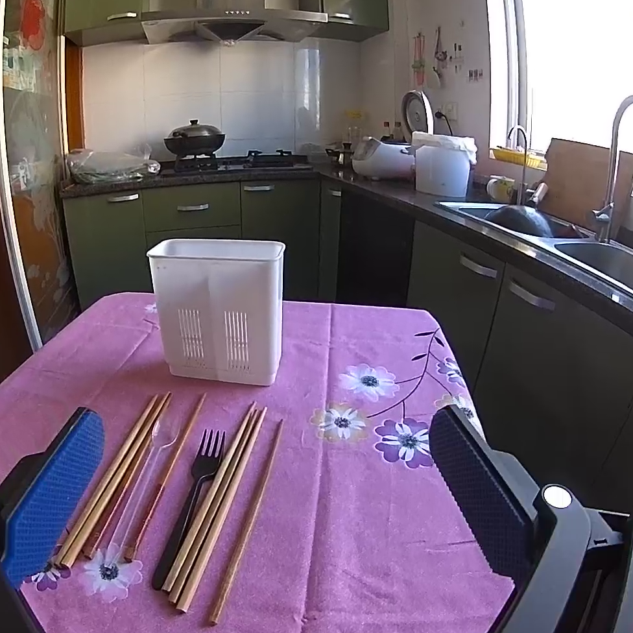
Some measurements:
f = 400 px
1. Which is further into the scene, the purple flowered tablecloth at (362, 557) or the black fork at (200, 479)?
The black fork.
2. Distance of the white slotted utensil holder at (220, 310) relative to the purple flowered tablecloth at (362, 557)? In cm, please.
About 27.8 cm.
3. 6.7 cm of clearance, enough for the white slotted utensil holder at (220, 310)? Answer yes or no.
No.
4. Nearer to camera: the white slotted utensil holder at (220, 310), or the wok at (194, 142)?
The white slotted utensil holder.
